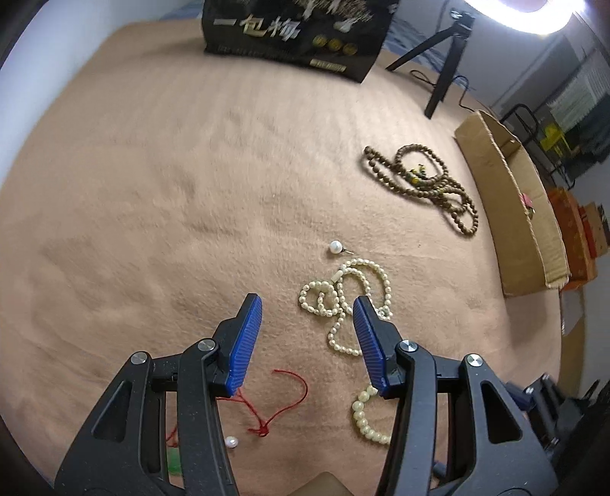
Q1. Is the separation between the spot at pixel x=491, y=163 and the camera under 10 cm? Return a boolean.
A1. false

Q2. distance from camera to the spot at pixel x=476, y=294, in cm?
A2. 18.8

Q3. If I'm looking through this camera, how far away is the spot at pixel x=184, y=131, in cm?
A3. 17.0

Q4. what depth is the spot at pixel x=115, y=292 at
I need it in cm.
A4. 11.6

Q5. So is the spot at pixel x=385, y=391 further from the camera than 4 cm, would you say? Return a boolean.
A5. true

